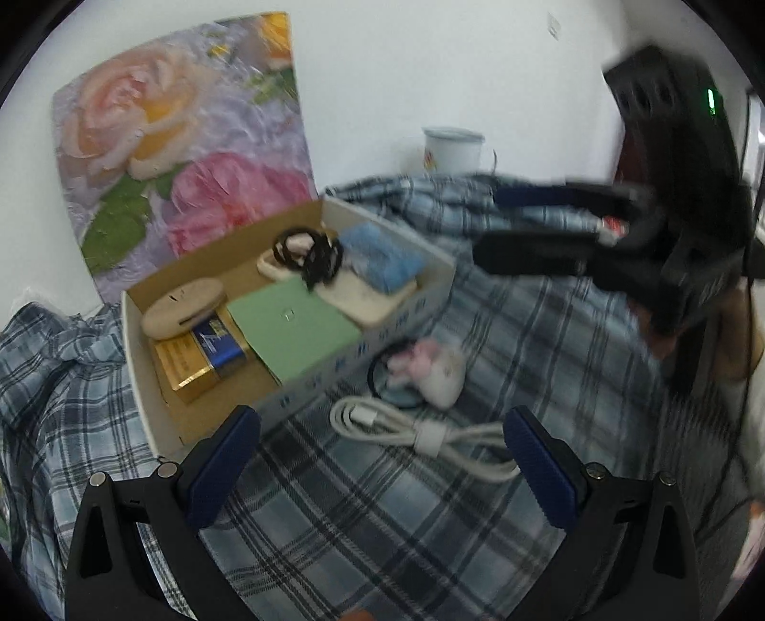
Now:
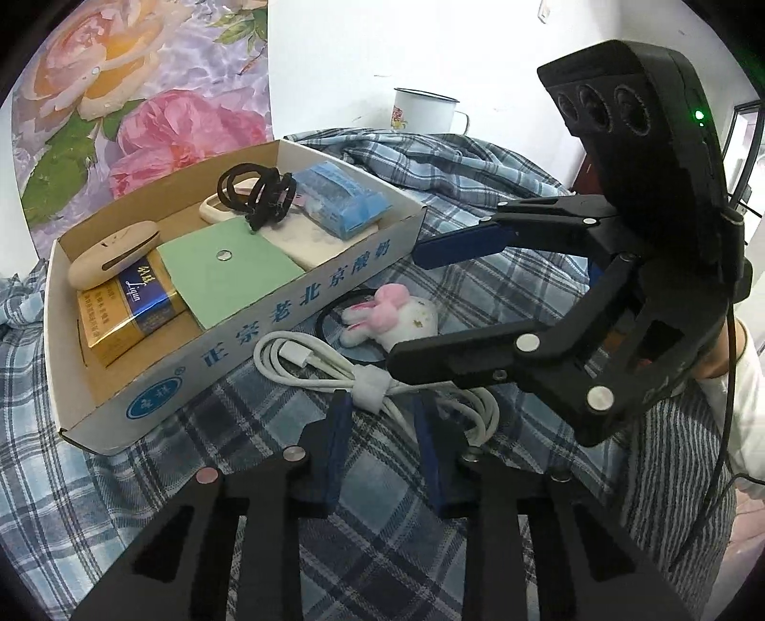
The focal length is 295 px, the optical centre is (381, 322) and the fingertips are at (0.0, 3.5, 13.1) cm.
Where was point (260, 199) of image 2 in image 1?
[313, 261]
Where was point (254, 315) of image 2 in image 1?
[319, 368]
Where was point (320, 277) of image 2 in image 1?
[370, 336]
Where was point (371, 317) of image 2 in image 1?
[411, 367]
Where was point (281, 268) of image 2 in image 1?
[337, 325]
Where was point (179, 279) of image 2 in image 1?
[251, 336]
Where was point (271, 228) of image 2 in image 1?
[324, 285]
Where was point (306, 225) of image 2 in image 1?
[353, 281]
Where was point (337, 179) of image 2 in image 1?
[378, 243]
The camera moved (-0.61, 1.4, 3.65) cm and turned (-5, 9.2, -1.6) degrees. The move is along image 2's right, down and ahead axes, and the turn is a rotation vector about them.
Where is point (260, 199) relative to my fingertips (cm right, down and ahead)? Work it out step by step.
In image 1: (313, 261)
Lens distortion: too large to triangulate
Depth by eye ≈ 17.4 cm
Right of the camera ≈ -8.1 cm
Down from the camera ≈ -8.3 cm
From the fingertips = (right, down, depth) - fingertips = (-8.1, -8.3, 17.4) - (0.0, 3.5, 13.1) = (-8.1, -11.8, 4.3) cm
Is that point where the fingertips would close? no
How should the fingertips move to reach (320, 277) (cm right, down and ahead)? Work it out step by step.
In image 1: (370, 336)
Lens distortion: small
Corrected for the turn = (370, 336) rotated by (5, -9.2, 1.6) degrees = (322, 309)
Shift in y = 309 - 277 = 32 px
Pixels from centre = 309 - 322 = -13 px
Depth = (focal length × move down - pixels from centre × move ahead) / shift = (295 × 1.4 - (-13) × 3.65) / 32 = (413 - (-47.45)) / 32 = 460.45 / 32 = 14.4 cm
Right of the camera = (x - centre x) × depth / focal length = (320 - 381) × 14.4 / 295 = -3.0 cm
Down from the camera = (y - centre y) × depth / focal length = (277 - 322) × 14.4 / 295 = -2.2 cm
From the fingertips = (right, down, depth) - fingertips = (-3.0, -2.2, 14.4) - (0.0, 3.5, 13.1) = (-3.0, -5.7, 1.3) cm
Is that point where the fingertips would close? no
